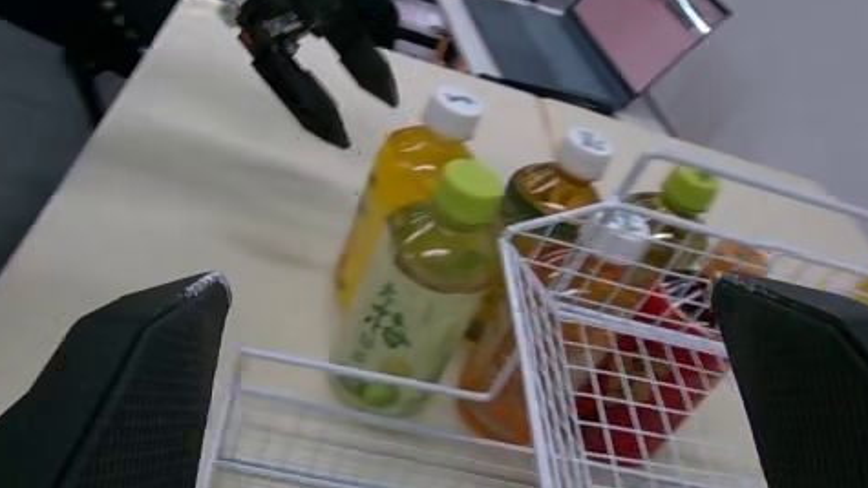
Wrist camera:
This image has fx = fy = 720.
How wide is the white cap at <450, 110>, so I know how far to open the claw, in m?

0.028

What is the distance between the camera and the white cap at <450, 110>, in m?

0.377

